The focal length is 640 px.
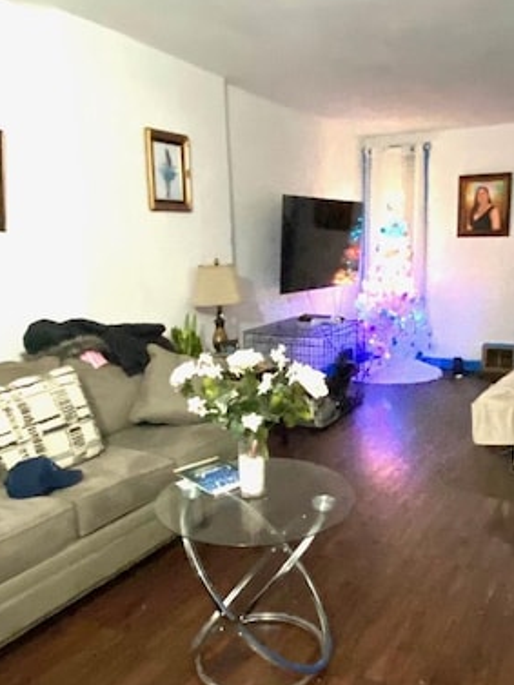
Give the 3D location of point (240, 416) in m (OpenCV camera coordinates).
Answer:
(-0.04, 0.25, 2.13)

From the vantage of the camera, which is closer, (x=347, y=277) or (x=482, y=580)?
(x=482, y=580)

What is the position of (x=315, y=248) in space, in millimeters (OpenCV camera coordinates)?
(546, -827, 5718)

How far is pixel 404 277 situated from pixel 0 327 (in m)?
4.51

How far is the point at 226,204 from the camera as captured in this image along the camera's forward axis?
4.80 m

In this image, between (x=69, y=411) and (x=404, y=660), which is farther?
(x=69, y=411)

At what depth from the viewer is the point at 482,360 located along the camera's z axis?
6.57 m

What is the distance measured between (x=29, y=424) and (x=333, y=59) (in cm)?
293

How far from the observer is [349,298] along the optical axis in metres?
6.83

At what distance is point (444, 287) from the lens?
6716 mm

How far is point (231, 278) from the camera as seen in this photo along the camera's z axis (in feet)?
14.1

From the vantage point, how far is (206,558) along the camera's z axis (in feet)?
9.53

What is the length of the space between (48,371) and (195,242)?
1.66m

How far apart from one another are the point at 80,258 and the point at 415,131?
4.34 meters

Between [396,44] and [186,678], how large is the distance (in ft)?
11.5

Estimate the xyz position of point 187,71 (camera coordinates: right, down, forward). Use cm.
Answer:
(-42, -176, 433)

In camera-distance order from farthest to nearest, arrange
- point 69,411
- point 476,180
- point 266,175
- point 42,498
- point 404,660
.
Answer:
point 476,180 > point 266,175 > point 69,411 > point 42,498 > point 404,660

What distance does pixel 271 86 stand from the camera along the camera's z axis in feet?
16.1

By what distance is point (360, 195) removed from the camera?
23.0 ft

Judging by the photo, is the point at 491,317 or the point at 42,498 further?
the point at 491,317

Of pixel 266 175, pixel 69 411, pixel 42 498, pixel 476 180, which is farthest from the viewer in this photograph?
pixel 476 180

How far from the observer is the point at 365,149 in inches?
273

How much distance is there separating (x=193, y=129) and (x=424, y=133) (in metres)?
3.18
